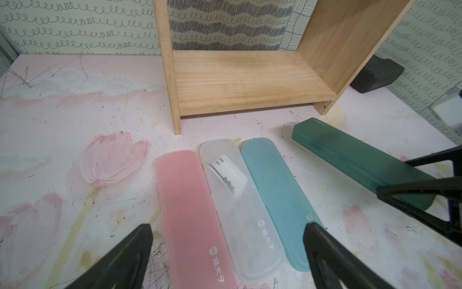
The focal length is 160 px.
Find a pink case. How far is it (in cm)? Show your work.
Position in the image: (201, 265)
Opposite edges: (162, 228), (217, 217)
Span in pixels = sqrt((217 - 162)^2 + (228 - 217)^2) = 56 px
Physical span ≈ 7.8 cm
Depth = focal length * physical span / span in pixels = 160 * 7.8 / 56 = 22.3 cm
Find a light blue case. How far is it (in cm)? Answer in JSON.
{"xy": [289, 208], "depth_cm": 26.4}
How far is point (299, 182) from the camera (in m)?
0.314
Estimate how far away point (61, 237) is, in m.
0.218
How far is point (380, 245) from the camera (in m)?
0.268
